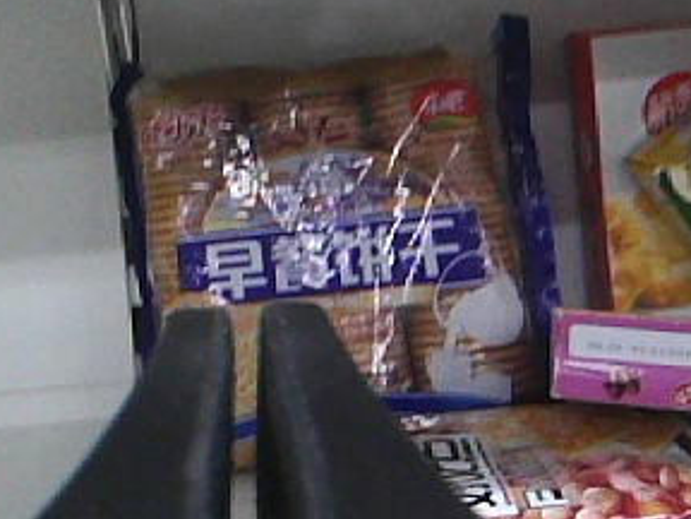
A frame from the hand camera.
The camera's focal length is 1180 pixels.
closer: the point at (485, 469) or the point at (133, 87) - The point at (485, 469).
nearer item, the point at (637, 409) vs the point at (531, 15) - The point at (637, 409).
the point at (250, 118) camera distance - 21.5 in.
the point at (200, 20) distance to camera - 23.2 in.
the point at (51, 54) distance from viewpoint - 23.4 in.
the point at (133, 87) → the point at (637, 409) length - 10.5 in.
